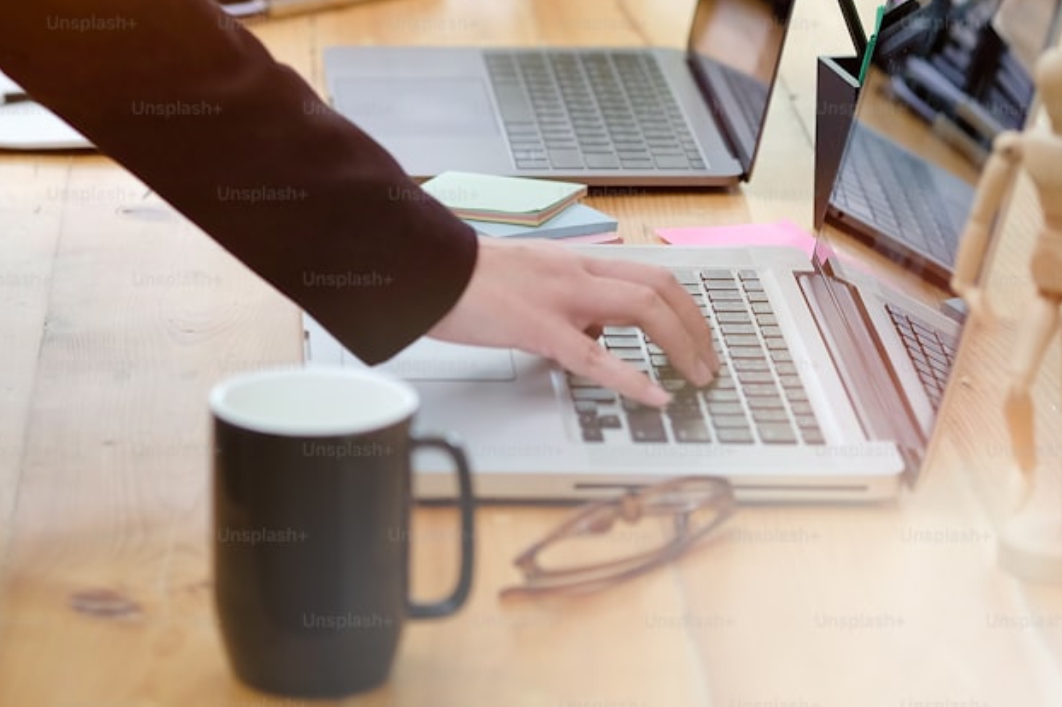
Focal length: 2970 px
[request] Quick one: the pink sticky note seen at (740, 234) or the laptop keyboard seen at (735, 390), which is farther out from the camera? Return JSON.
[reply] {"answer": "pink sticky note"}
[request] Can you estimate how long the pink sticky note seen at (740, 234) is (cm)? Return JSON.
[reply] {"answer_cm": 7.2}
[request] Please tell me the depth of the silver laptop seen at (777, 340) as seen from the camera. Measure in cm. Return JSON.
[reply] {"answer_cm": 122.3}
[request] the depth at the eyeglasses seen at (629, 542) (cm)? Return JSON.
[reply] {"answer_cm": 109.6}
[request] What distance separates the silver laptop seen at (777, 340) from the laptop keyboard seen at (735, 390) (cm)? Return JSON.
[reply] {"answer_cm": 5.0}
